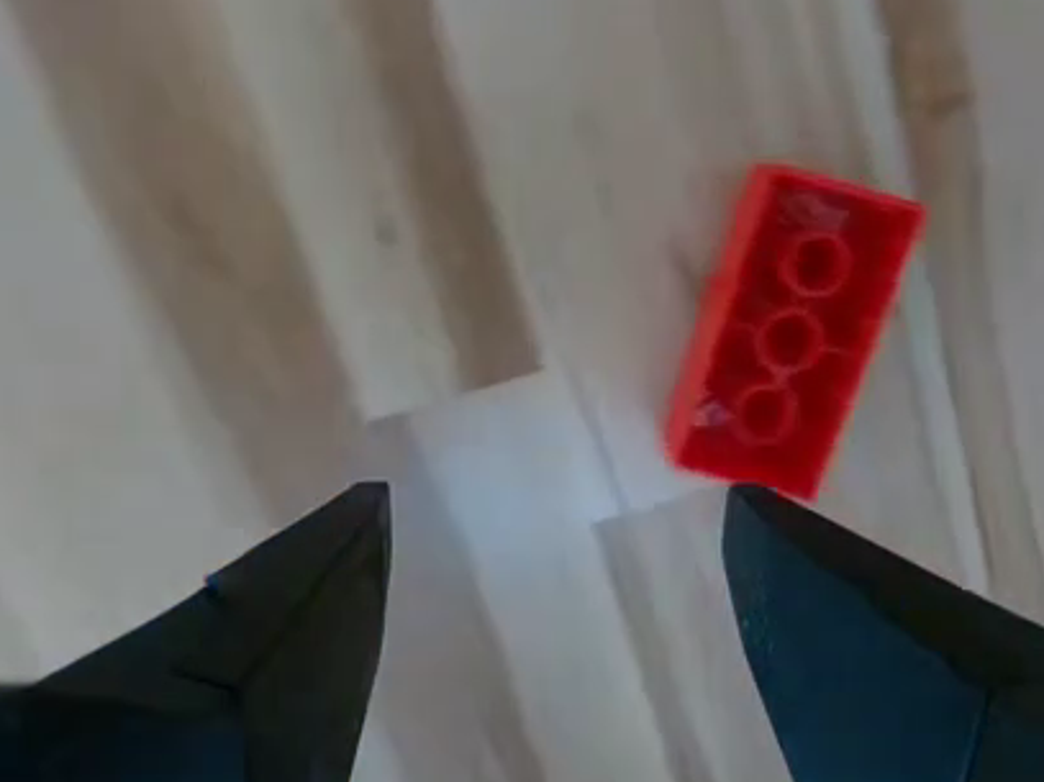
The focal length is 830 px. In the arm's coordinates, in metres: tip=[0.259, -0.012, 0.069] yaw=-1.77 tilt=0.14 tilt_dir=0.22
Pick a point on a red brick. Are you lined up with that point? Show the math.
Red brick: pixel (796, 326)
Going straight down, the gripper lands at: (562, 379)
Gap right in the picture ≈ 0.047 m
Gap up in the picture ≈ 0.017 m
Picture right, in the arm's axes = (cos(yaw), sin(yaw)) = (cos(-1.77), sin(-1.77)) = (-0.198, -0.980)
Picture up, in the arm's axes = (-sin(yaw), cos(yaw)) = (0.980, -0.198)
Move = gap right × picture right + gap up × picture up = 0.047 × (-0.198, -0.980) + 0.017 × (0.980, -0.198) = (0.007, -0.049) m
Goal = tip + move = (0.259, -0.012) + (0.007, -0.049) = (0.266, -0.061) m
Length of the move = √(0.007² + (-0.049)²) = 0.049 m
Lined up (within 0.02 m)? 0.049 ≥ 0.02, so no
